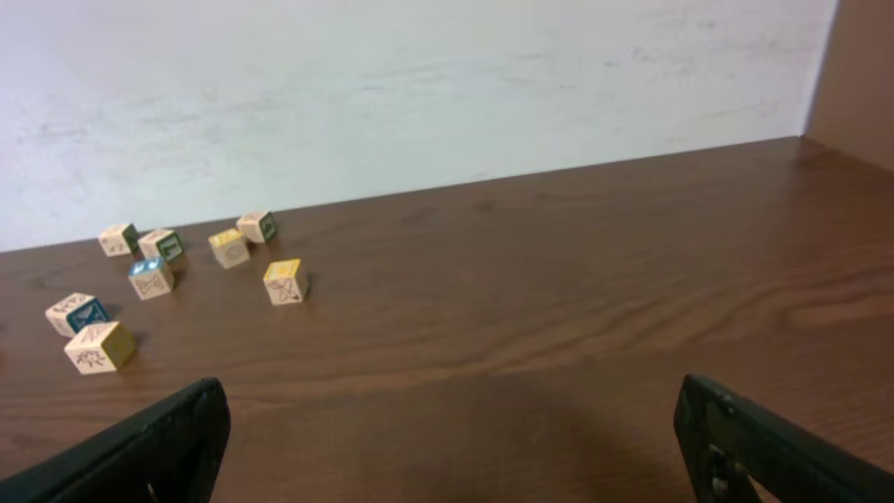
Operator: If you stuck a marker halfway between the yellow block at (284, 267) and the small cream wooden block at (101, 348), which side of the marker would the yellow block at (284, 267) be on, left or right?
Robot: right
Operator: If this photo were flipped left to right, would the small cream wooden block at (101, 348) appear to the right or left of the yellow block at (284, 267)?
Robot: right
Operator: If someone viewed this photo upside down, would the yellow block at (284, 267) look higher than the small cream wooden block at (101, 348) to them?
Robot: no
